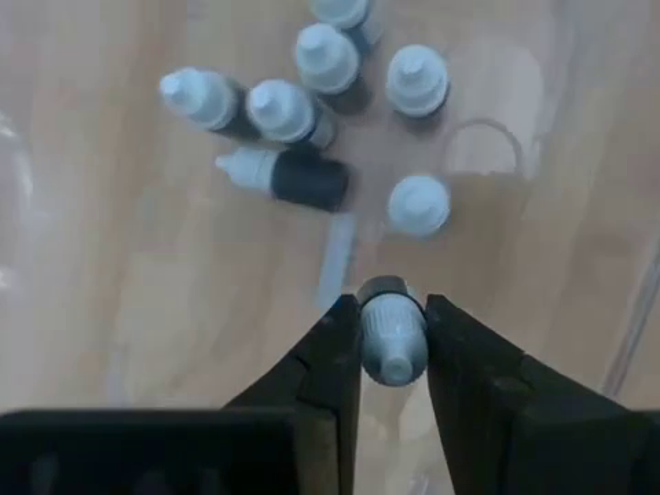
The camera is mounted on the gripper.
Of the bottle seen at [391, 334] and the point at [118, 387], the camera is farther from the point at [118, 387].
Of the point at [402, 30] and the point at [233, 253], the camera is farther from the point at [233, 253].
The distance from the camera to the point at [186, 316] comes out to 19.6 cm.
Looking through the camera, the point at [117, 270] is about 20.3 cm away.
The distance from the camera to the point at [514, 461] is 5.9 cm.
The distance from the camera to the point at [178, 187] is 19.1 cm.
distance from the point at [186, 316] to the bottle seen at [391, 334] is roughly 13.1 cm
